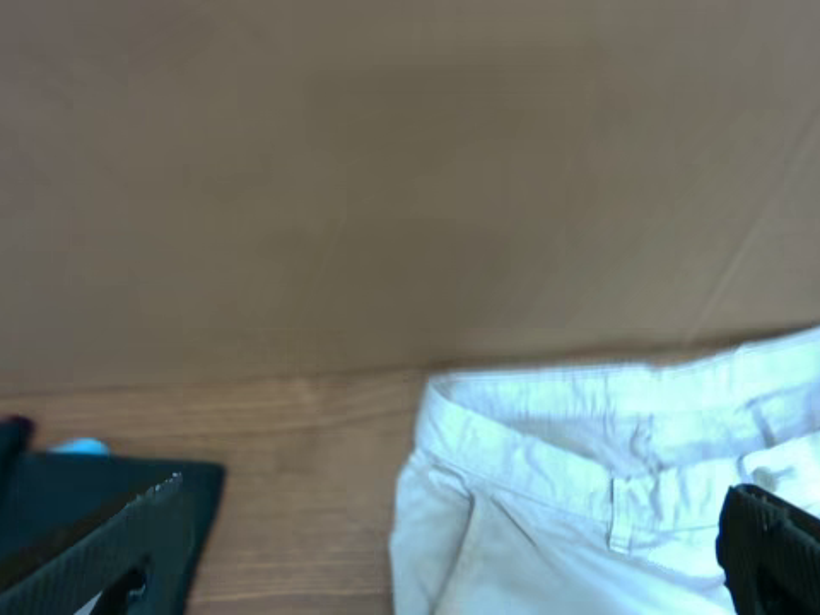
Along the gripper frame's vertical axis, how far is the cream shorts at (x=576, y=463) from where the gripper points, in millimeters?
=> Down by 199mm.
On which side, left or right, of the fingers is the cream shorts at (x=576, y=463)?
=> Right.
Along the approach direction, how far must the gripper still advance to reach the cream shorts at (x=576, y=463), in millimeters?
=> ~235mm.
